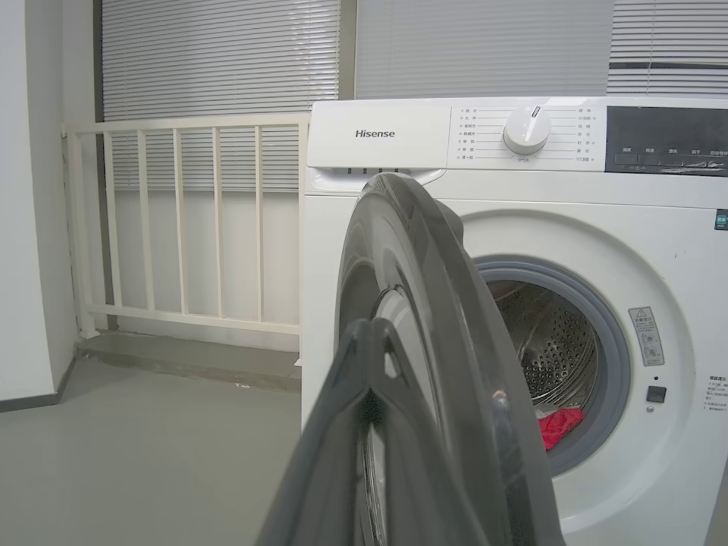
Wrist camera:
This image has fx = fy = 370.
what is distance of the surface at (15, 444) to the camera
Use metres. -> 1.12 m
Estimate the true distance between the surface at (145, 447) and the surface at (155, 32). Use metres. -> 1.64 m
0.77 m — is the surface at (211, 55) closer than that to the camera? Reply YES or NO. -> NO
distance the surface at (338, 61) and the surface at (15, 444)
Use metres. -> 1.69 m
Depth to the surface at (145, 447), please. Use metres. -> 1.12 m
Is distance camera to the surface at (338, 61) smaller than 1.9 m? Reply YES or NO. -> YES
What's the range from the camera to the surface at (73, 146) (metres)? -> 1.63 m
